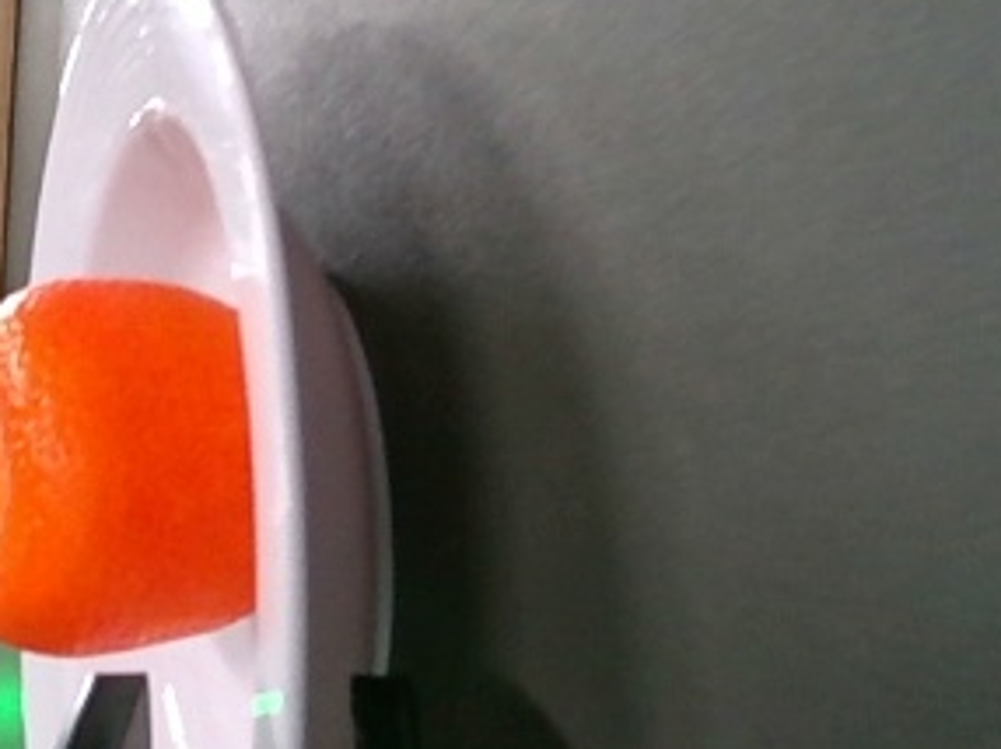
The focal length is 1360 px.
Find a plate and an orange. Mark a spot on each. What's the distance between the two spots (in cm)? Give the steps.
Plate: pixel (159, 183), depth ≈ 27.6 cm
Orange: pixel (96, 460), depth ≈ 20.6 cm
Difference in the image plane ≈ 4.8 cm
Depth difference = 27.6 - 20.6 = 7.0 cm
Total distance = √(difference in the image plane² + depth difference²) = √(4.8² + 7.0²) = 8.5 cm
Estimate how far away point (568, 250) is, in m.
0.169
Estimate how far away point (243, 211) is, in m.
0.171
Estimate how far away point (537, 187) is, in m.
0.177
